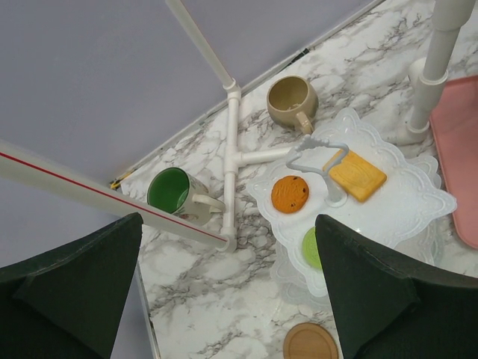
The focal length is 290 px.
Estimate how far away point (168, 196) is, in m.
0.624
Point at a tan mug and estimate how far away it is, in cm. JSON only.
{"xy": [293, 100], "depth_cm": 61.6}
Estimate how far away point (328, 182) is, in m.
0.270
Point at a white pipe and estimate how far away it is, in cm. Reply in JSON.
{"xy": [20, 166], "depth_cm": 22.3}
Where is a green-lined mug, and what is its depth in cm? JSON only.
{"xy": [176, 194], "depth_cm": 63.3}
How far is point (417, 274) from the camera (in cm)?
7.2
